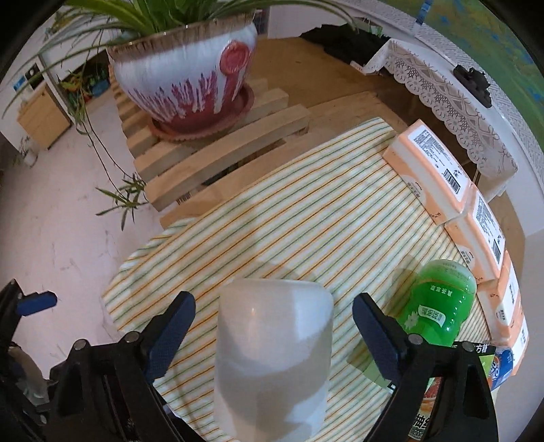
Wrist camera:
(1) The striped tablecloth near (x=289, y=231) vs the point at (x=312, y=367): how much deeper into the scene is the first? [mm] Reply in plain English.
Solution: Estimated 88 millimeters.
(2) Guess how far the green bottle near (x=439, y=303) is from the lens. [mm] Reply in plain English.
Solution: I'd estimate 119 millimeters.
(3) Estimate the distance between the camera and the white cup near (x=274, y=357). [mm] Reply in plain English.
Solution: The depth is 94 millimeters.
(4) How far does the striped tablecloth near (x=289, y=231) sit from the green bottle near (x=439, y=303)? [mm] Reply in plain English.
Solution: Roughly 143 millimeters.
